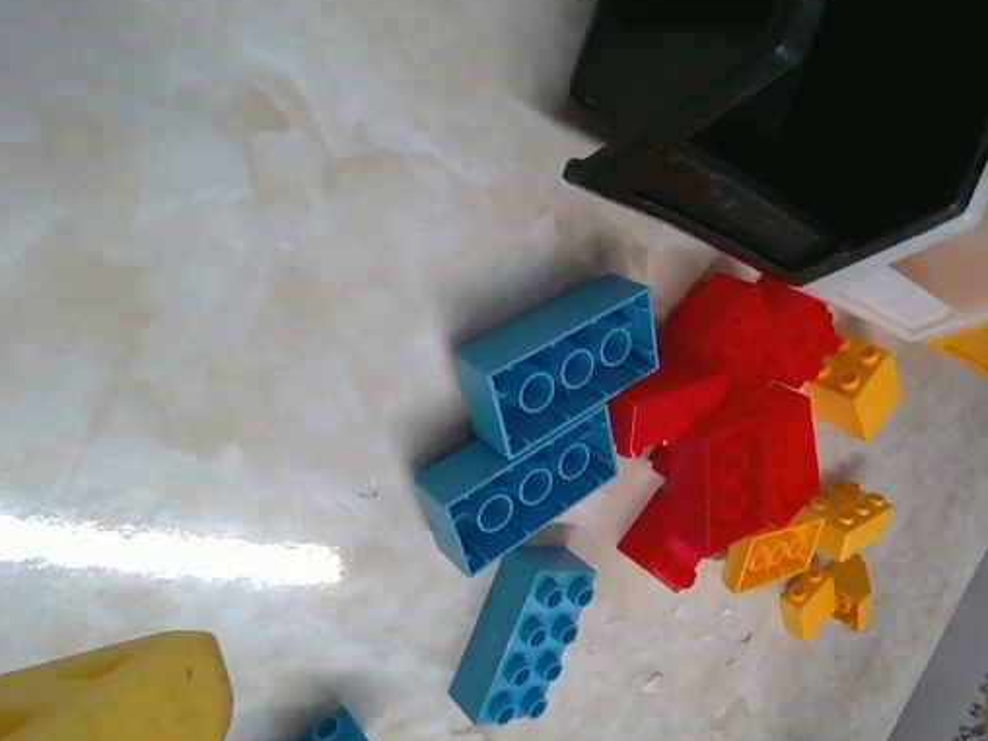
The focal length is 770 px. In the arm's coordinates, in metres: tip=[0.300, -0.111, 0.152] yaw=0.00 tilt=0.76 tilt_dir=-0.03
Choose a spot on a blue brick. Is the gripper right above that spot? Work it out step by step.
Blue brick: pixel (541, 594)
Where the gripper would land: (213, 346)
Offset right in the picture ≈ 0.079 m
Offset up in the picture ≈ -0.110 m
Picture right, in the arm's axes = (cos(yaw), sin(yaw)) = (cos(0.00), sin(0.00)) = (1.000, 0.000)
Picture up, in the arm's axes = (-sin(yaw), cos(yaw)) = (0.000, 1.000)
Move = offset right × picture right + offset up × picture up = 0.079 × (1.000, 0.000) + (-0.110) × (0.000, 1.000) = (0.079, -0.110) m
Target = tip + move = (0.300, -0.111) + (0.079, -0.110) = (0.379, -0.221) m
Length of the move = √(0.079² + (-0.110)²) = 0.135 m
Lined up (within 0.02 m)? 0.135 ≥ 0.02, so no
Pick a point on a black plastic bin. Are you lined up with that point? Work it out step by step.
Black plastic bin: pixel (800, 88)
Where the gripper would land: (213, 346)
Offset right in the picture ≈ 0.212 m
Offset up in the picture ≈ 0.046 m
Picture right, in the arm's axes = (cos(yaw), sin(yaw)) = (cos(0.00), sin(0.00)) = (1.000, 0.000)
Picture up, in the arm's axes = (-sin(yaw), cos(yaw)) = (0.000, 1.000)
Move = offset right × picture right + offset up × picture up = 0.212 × (1.000, 0.000) + 0.046 × (0.000, 1.000) = (0.212, 0.046) m
Target = tip + move = (0.300, -0.111) + (0.212, 0.046) = (0.512, -0.065) m
Length of the move = √(0.212² + 0.046²) = 0.217 m
Lined up (within 0.02 m)? 0.217 ≥ 0.02, so no
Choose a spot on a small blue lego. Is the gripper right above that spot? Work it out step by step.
Small blue lego: pixel (563, 360)
Where the gripper would land: (213, 346)
Offset right in the picture ≈ 0.090 m
Offset up in the picture ≈ -0.023 m
Picture right, in the arm's axes = (cos(yaw), sin(yaw)) = (cos(0.00), sin(0.00)) = (1.000, 0.000)
Picture up, in the arm's axes = (-sin(yaw), cos(yaw)) = (0.000, 1.000)
Move = offset right × picture right + offset up × picture up = 0.090 × (1.000, 0.000) + (-0.023) × (0.000, 1.000) = (0.090, -0.023) m
Target = tip + move = (0.300, -0.111) + (0.090, -0.023) = (0.390, -0.134) m
Length of the move = √(0.090² + (-0.023)²) = 0.093 m
Lined up (within 0.02 m)? 0.093 ≥ 0.02, so no
